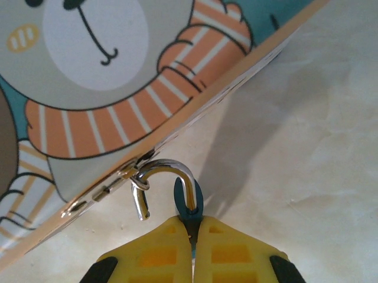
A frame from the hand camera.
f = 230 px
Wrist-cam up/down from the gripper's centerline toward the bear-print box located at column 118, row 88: up
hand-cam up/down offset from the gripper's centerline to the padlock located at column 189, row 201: 11 millimeters up
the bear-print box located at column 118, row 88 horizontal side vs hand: left
